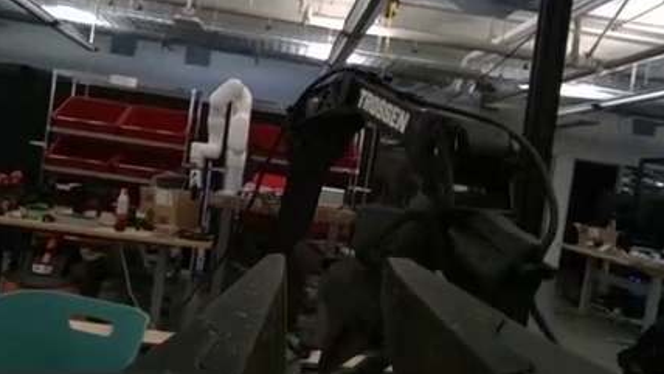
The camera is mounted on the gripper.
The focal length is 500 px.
(1) What depth does the camera see pixel [491, 100] at (centimetres)?
Solution: 520cm.
(2) What's the camera's distance to pixel [625, 78] (centimetres)?
Solution: 494cm.
(3) How much is the distance from pixel [96, 22] to pixel [491, 100] (centimetres)?
Solution: 391cm.
